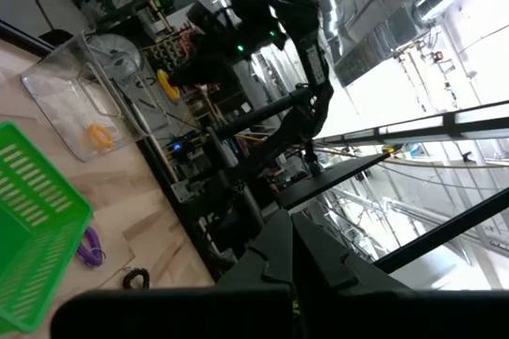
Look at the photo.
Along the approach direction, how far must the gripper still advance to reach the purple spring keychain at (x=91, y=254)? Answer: Roughly 224 millimeters
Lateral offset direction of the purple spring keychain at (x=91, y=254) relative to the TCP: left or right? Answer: Left
